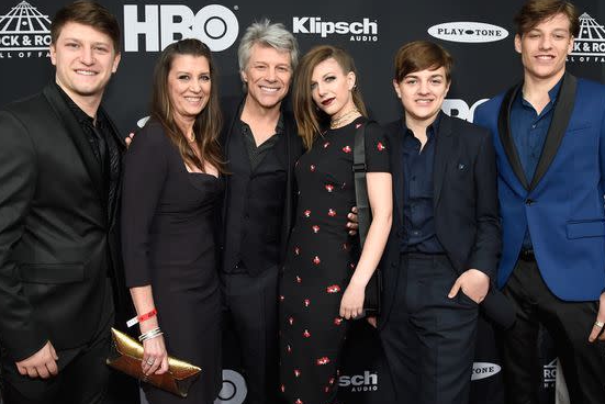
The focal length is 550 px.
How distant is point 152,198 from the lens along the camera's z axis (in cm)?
182

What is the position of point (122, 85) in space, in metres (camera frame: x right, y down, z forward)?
(-0.87, -0.57, 2.68)

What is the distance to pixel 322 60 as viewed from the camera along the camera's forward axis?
2051 mm

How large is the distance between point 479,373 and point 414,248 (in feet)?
4.48

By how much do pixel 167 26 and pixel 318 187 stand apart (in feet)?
4.03

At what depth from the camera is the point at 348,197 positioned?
2.02 m

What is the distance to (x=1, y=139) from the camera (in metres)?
1.57

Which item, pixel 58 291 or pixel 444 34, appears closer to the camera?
pixel 58 291

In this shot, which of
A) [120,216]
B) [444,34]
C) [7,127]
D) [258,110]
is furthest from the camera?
[444,34]

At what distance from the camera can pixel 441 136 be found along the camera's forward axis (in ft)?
6.53

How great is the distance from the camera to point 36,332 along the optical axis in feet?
5.35

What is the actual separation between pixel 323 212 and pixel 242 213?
1.16 ft

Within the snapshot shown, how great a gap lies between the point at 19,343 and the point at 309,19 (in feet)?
6.41

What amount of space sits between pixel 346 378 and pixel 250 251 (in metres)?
1.12

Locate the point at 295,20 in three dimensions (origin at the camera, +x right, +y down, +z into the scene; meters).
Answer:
(-0.03, -0.90, 2.74)

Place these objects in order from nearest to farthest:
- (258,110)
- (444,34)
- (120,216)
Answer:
(120,216) < (258,110) < (444,34)

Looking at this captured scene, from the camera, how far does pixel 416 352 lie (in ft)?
6.67

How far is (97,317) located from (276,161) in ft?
2.88

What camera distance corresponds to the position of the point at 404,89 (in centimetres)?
203

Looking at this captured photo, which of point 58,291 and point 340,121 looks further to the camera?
point 340,121

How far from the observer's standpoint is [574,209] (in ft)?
6.61

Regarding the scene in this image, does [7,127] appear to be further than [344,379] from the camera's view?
No

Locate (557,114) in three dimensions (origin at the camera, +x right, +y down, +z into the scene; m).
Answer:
(0.94, -0.32, 2.03)
